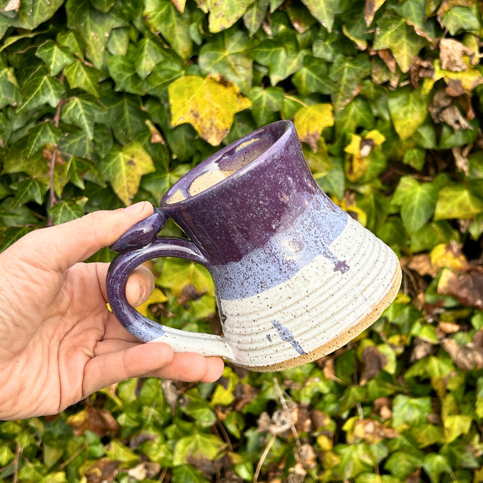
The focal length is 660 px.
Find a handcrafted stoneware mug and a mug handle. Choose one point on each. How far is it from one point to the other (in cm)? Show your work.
Handcrafted stoneware mug: pixel (261, 258), depth ≈ 34.4 cm
Mug handle: pixel (139, 254), depth ≈ 35.7 cm
Difference across the image ≈ 6.6 cm
Depth difference = 35.7 - 34.4 = 1.3 cm
Distance = sqrt(difference across the image^2 + depth difference^2) = sqrt(6.6^2 + 1.3^2) = 6.7 cm
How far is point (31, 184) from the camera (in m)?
0.471
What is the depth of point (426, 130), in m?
0.513
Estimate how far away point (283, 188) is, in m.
0.336
